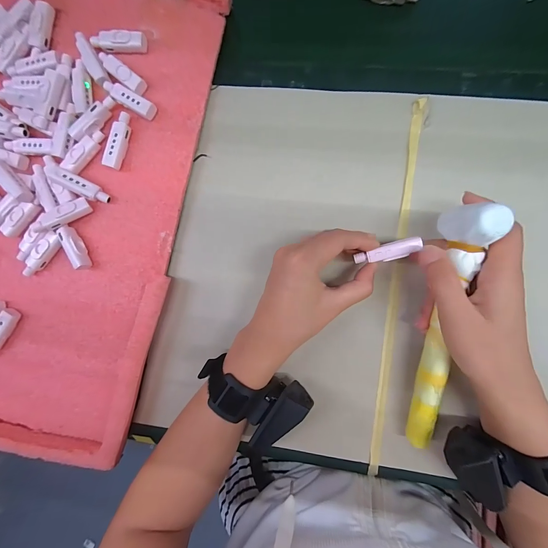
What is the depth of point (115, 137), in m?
0.276
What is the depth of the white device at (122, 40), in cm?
28.3
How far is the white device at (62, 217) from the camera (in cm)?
28.0
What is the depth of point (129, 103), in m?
0.277
